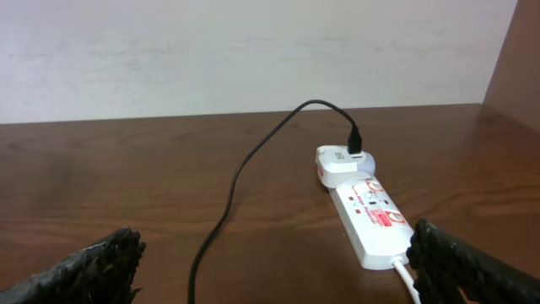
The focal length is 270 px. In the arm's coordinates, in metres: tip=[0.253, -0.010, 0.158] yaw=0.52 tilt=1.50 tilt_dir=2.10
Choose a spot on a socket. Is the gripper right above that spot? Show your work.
Socket: at (371, 216)
Where the gripper would land: below the image
Error right in the image ~ 0.106 m
Error up in the image ~ 0.158 m
Image right, in the arm's axes = (cos(yaw), sin(yaw)) = (cos(0.52), sin(0.52)) = (0.868, 0.497)
Image up, in the arm's axes = (-sin(yaw), cos(yaw)) = (-0.497, 0.868)
Move = error right * image right + error up * image up = 0.106 * (0.868, 0.497) + 0.158 * (-0.497, 0.868) = (0.013, 0.190) m
Target = tip + move = (0.253, -0.010) + (0.013, 0.190) = (0.266, 0.180) m
Distance to move = sqrt(0.013**2 + 0.190**2) = 0.190 m
Lined up (within 0.02 m)? 0.190 >= 0.02, so no
